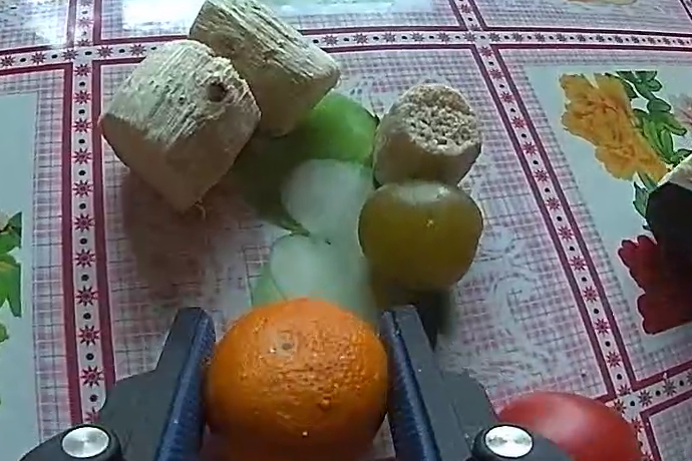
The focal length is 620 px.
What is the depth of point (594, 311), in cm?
14.5
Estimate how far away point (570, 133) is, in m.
0.178
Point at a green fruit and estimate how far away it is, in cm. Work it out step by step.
Position in the image: (416, 228)
Opposite edges: (360, 215), (477, 250)
Size in the image = √((477 − 360)² + (250 − 215)²) = 122 px
Real size ≈ 2.7 cm
Distance = focal length × real size ÷ size in the image = 620 × 2.7 ÷ 122 = 13.7 cm
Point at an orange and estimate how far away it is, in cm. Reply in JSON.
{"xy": [294, 396], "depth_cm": 9.7}
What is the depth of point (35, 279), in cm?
13.2
